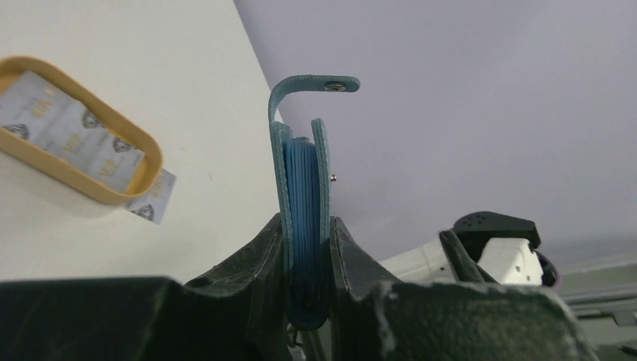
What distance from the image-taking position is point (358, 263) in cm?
8.7

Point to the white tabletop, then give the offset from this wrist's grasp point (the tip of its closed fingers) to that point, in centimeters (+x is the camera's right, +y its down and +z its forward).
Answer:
(188,90), offset (-23.9, -18.6, 43.7)

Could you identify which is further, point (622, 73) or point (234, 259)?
point (622, 73)

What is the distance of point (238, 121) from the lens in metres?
0.679

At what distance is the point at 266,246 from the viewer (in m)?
0.101

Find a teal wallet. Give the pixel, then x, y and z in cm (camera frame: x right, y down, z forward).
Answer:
[300,165], at (-0.8, -0.7, 11.5)

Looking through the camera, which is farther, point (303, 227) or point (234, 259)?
point (303, 227)

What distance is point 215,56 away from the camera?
2.243ft

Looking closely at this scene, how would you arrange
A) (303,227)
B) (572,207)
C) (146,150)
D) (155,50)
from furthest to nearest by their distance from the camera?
(572,207) > (155,50) > (146,150) > (303,227)

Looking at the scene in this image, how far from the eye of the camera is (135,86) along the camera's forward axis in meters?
0.497

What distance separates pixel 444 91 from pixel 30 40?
2.281ft

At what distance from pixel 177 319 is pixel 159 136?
0.538 meters

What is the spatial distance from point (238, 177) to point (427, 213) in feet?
1.513

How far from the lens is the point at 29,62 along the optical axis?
357 millimetres

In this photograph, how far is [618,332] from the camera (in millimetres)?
621

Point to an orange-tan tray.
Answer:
(67, 177)

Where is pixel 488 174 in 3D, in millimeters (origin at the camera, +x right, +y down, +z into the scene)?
(374, -23, 732)

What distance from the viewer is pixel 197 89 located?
607 millimetres

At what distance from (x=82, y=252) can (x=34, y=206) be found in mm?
68

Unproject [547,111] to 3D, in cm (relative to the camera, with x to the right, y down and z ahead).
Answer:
(45.8, -14.8, 65.8)
